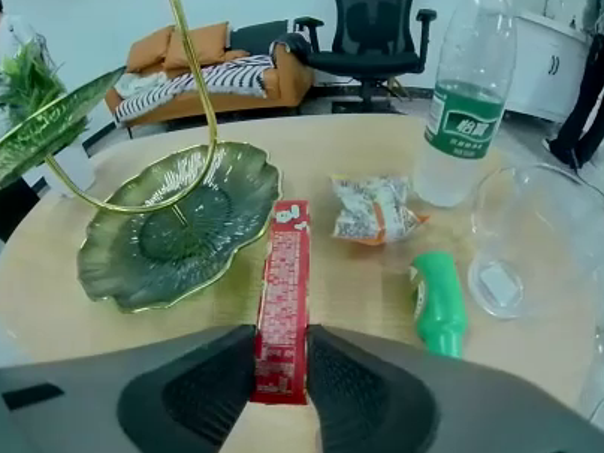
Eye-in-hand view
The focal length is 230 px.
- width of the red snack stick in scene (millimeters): 24
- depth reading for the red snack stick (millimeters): 119
